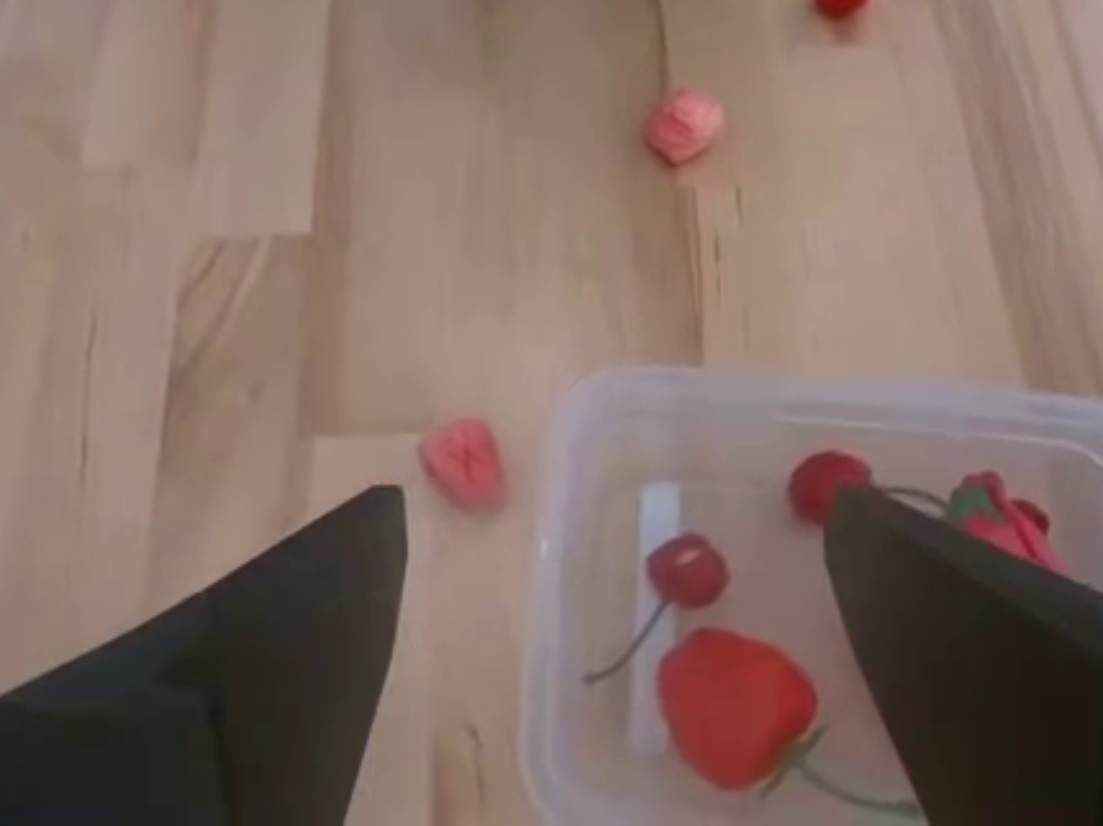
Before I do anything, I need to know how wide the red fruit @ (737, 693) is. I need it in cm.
approximately 4.2 centimetres
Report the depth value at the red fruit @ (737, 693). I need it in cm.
approximately 22.4 centimetres
